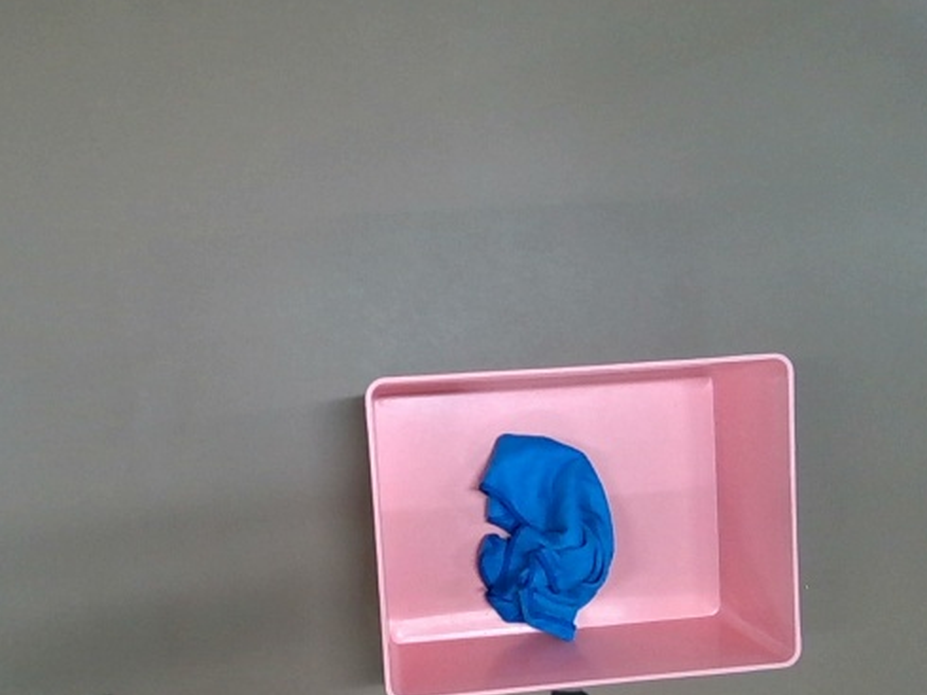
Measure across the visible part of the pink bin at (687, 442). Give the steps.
Physical span ≈ 33.3 cm
Opposite edges: (377, 541), (794, 516)
Span in the image = √((794 - 377)² + (541 - 516)²) = 418 px
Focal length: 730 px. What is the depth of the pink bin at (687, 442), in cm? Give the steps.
Distance from the camera = focal length · physical span / span in the image = 730 · 33.3 / 418 = 58.2 cm
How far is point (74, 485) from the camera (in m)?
0.618
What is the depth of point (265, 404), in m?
0.622
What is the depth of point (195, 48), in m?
0.597
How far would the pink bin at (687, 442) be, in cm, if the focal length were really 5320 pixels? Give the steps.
Distance from the camera = focal length · physical span / span in the image = 5320 · 33.3 / 418 = 423.8 cm
